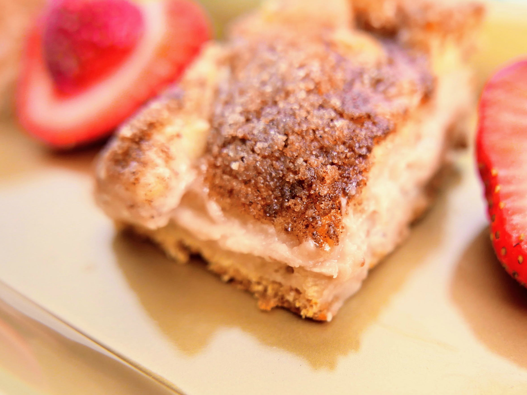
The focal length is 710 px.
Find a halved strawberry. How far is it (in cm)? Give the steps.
Position in the image: (102, 59)
Endpoints: (17, 114), (194, 2)
Span in pixels = sqrt((194 - 17)^2 + (114 - 2)^2) = 209 px
Real span: about 4.0 cm
Distance from the camera = focal length * real span / span in pixels = 710 * 4.0 / 209 = 13.6 cm
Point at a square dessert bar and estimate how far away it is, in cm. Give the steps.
Position in the image: (300, 138)
Endpoints: (157, 241), (480, 6)
Span in pixels = sqrt((480 - 157)^2 + (241 - 6)^2) = 399 px
Real span: about 6.0 cm
Distance from the camera = focal length * real span / span in pixels = 710 * 6.0 / 399 = 10.7 cm
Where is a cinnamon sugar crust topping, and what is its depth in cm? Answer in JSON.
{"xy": [321, 96], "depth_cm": 10.6}
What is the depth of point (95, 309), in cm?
10.6
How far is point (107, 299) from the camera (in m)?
0.108
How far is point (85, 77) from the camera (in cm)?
13.6
